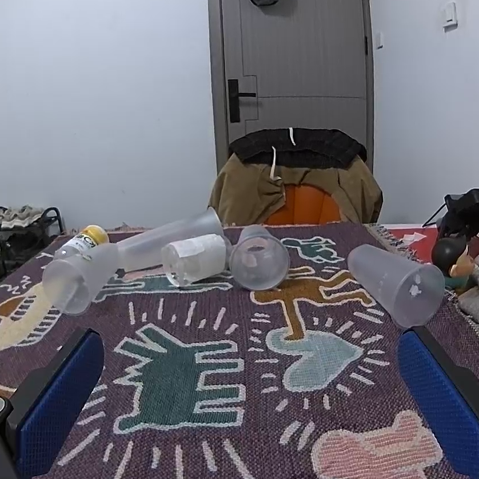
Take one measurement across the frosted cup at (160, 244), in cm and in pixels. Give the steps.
Real size ≈ 18.6 cm
Edge pixels: (121, 259), (221, 223)
Size in pixels = √((221 − 121)² + (259 − 223)²) = 106 px
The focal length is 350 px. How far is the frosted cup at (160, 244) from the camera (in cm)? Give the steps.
Distance = focal length × real size ÷ size in pixels = 350 × 18.6 ÷ 106 = 61.4 cm
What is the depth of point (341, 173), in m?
1.17
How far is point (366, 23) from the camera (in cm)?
164.6
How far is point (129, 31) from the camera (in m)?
1.65
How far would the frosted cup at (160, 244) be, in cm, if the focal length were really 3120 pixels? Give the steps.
Distance = focal length × real size ÷ size in pixels = 3120 × 18.6 ÷ 106 = 547.5 cm
